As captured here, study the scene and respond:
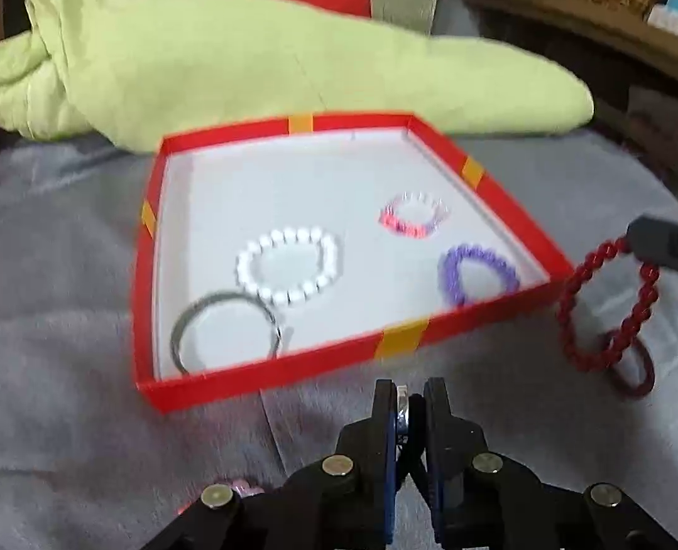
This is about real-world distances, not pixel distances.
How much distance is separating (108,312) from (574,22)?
834mm

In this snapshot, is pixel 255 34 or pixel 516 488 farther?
pixel 255 34

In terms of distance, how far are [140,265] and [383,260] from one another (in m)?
0.158

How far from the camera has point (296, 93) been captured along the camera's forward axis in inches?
14.89

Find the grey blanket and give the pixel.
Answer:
(59,375)

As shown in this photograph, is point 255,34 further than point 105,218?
Yes

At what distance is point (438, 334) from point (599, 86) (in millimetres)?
967

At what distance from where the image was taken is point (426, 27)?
34.02 inches

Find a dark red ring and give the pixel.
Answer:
(634, 372)

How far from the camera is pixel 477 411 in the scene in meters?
0.181

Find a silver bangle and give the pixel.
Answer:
[403, 410]

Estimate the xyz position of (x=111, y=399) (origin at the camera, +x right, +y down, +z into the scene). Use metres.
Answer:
(-0.128, 0.065, 0.178)

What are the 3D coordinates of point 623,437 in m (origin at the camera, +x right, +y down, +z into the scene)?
(0.159, 0.094, 0.162)

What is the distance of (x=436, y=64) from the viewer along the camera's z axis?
402 millimetres

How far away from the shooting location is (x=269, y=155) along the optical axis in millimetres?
353

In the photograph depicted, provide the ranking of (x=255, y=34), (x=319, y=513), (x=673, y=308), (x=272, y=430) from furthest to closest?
(x=255, y=34), (x=673, y=308), (x=272, y=430), (x=319, y=513)

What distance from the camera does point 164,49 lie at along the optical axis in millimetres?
309

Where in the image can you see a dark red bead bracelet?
(606,306)

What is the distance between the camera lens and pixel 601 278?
0.261 metres

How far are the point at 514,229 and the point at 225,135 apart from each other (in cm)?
28.0

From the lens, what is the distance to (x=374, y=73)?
1.278ft

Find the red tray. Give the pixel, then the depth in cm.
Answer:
(279,369), 18.0 cm
